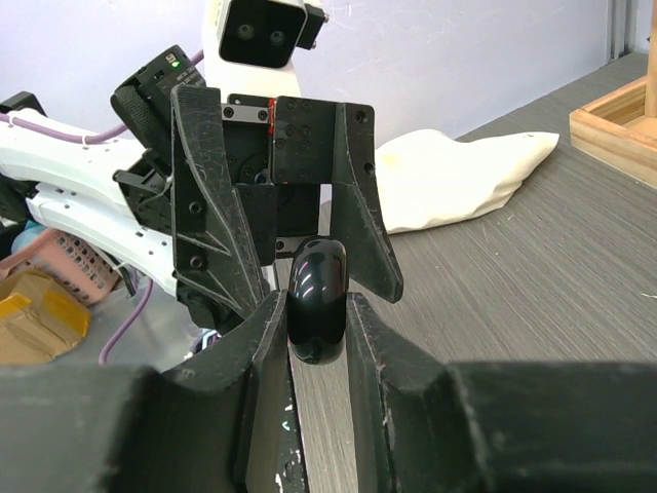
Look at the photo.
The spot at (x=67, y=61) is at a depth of 60.6 centimeters.
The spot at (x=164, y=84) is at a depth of 26.3 centimeters.
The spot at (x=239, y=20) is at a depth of 20.7 centimeters.
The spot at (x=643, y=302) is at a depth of 37.6 centimeters.
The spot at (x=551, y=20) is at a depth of 68.8 centimeters.
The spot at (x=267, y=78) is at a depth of 23.7 centimeters.
